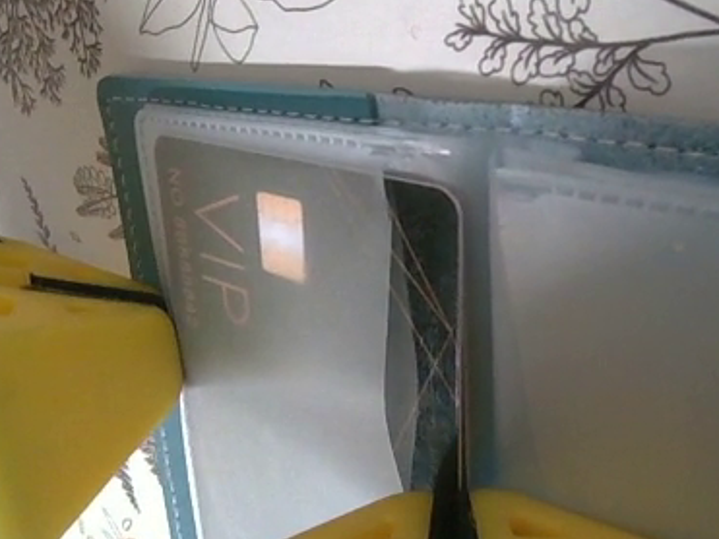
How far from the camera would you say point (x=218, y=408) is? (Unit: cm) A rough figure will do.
13 cm.
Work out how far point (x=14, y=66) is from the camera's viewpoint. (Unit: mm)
The camera is 148 mm from point (x=14, y=66).
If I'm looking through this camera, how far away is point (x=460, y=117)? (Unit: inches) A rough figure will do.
About 3 in.
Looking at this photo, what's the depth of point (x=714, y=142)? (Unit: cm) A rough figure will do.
I'd say 6 cm.
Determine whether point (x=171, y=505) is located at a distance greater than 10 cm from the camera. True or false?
true
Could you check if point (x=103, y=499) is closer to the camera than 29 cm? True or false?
true
